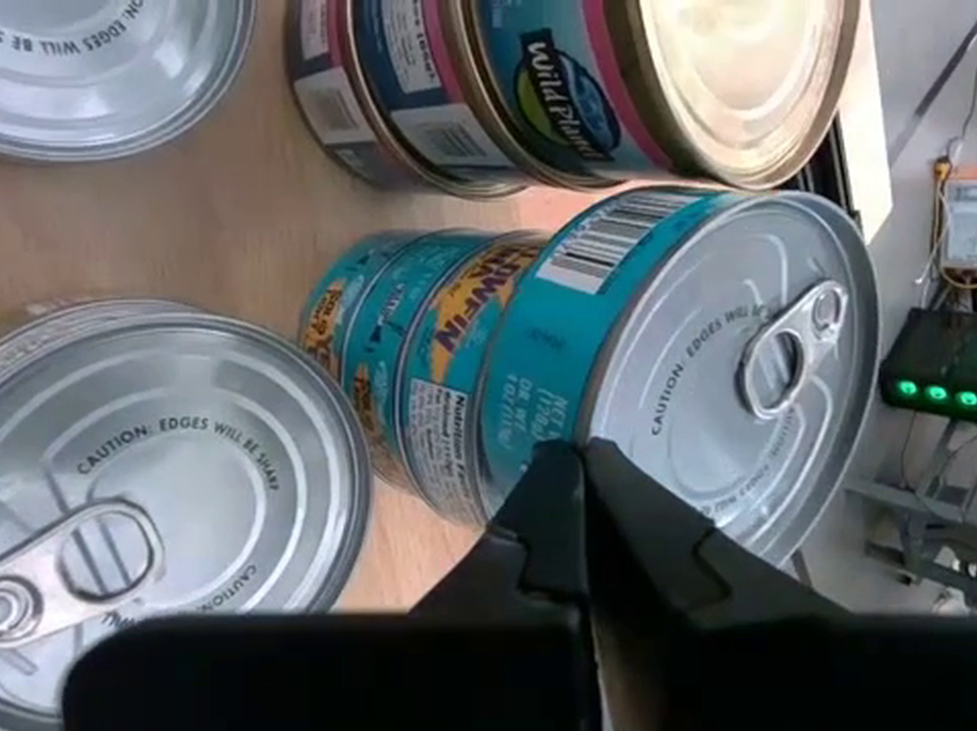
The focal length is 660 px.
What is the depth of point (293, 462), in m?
0.146
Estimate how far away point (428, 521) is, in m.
0.258
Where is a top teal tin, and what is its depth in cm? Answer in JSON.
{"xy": [702, 364], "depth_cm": 12.0}
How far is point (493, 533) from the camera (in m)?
0.075
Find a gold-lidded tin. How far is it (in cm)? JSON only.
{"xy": [634, 105], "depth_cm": 11.8}
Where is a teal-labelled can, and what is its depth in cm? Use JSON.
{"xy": [444, 364], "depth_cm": 14.7}
